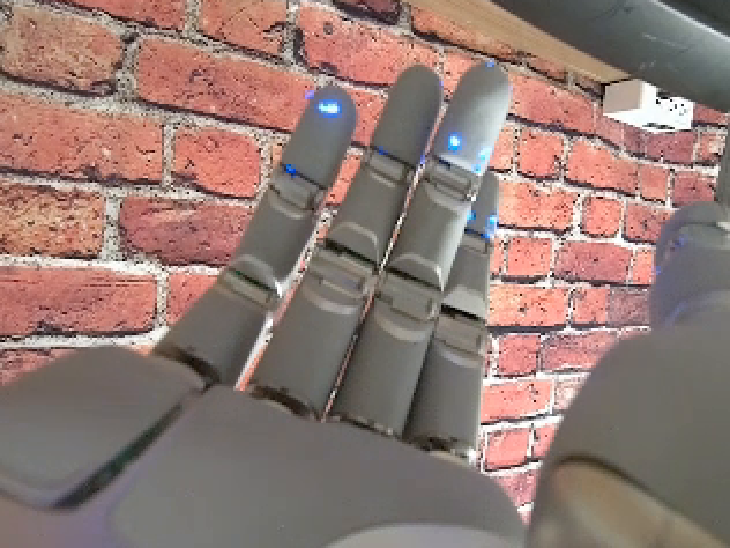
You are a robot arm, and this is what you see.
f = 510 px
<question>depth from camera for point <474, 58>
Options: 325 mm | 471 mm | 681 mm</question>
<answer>681 mm</answer>
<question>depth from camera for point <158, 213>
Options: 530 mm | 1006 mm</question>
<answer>530 mm</answer>
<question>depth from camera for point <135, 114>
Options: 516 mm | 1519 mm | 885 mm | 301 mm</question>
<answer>516 mm</answer>
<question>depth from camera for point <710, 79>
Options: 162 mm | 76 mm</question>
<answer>162 mm</answer>
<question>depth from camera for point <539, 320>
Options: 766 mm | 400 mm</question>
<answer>766 mm</answer>
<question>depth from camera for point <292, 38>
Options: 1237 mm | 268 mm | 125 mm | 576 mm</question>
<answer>576 mm</answer>
